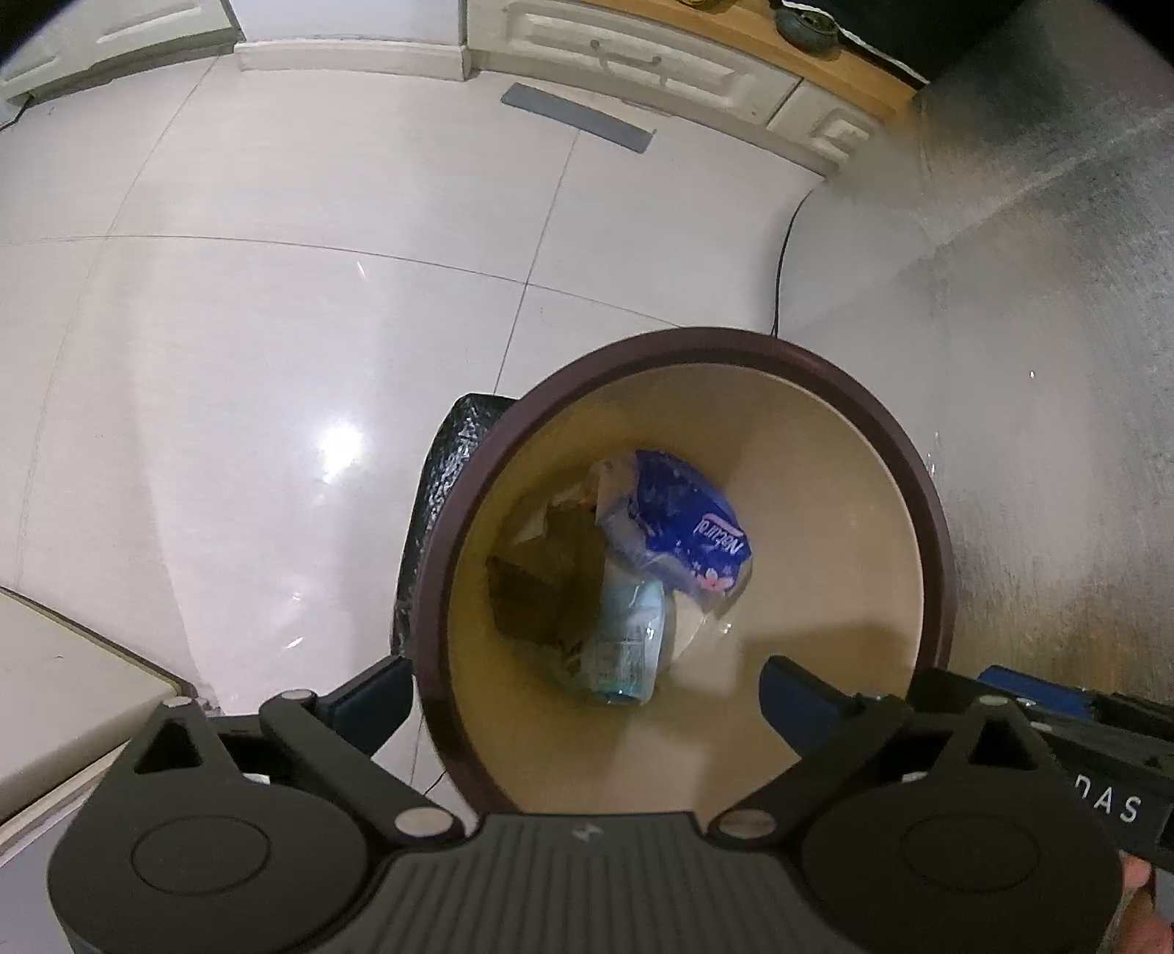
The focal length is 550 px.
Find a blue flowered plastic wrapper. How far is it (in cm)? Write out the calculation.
Location: (690, 535)
Endpoints: (642, 576), (705, 476)
Size in pixels = √((705 - 642)² + (576 - 476)²) = 118 px
Physical size ≈ 8.5 cm
Distance from the camera = focal length · physical size / size in pixels = 550 · 8.5 / 118 = 39.6 cm
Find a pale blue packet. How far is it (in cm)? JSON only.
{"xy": [628, 646], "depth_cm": 41.5}
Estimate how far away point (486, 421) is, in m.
0.45
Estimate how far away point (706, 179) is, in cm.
72.7
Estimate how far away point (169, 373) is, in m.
0.62
